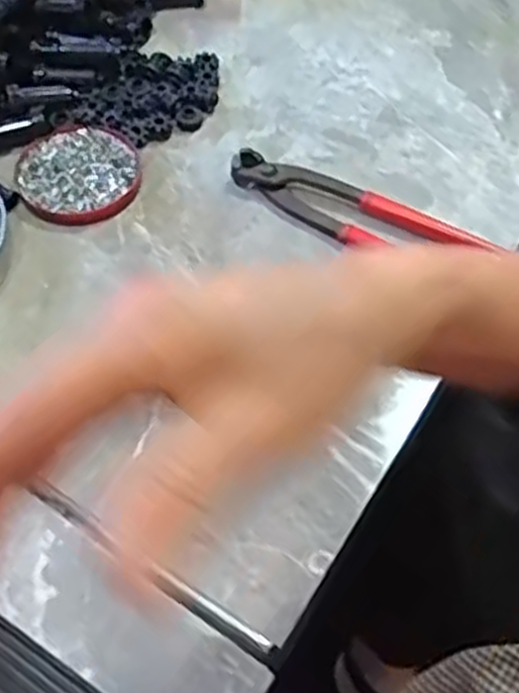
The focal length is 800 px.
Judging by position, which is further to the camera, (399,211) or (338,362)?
(399,211)

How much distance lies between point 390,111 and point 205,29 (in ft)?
0.552

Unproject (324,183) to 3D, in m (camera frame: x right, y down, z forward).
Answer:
(0.043, -0.109, 0.523)

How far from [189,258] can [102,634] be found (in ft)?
0.724

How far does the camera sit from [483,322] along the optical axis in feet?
0.884

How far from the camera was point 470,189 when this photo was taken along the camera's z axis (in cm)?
54.0

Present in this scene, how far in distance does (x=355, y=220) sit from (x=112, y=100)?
0.659 ft

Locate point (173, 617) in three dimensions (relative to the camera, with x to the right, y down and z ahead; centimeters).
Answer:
(-4.0, 12.4, 39.4)

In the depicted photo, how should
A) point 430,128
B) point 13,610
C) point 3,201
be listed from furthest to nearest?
point 430,128
point 3,201
point 13,610

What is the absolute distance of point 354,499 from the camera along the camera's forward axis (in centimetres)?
42.3

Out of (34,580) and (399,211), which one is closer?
(34,580)

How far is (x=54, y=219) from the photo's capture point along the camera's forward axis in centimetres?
51.5

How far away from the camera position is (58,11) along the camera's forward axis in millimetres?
579

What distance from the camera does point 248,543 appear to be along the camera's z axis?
41.2 centimetres

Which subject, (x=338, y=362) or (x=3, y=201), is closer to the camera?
(x=338, y=362)

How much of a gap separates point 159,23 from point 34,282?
0.869ft

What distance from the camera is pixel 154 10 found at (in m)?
0.627

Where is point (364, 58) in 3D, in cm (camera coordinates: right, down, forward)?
(8.4, -23.0, 61.4)

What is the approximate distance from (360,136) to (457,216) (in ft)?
0.322

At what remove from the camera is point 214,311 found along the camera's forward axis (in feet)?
0.721

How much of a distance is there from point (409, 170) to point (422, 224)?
0.057 meters

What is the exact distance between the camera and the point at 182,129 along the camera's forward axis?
1.844ft

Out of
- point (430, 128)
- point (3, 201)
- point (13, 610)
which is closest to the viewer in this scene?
point (13, 610)
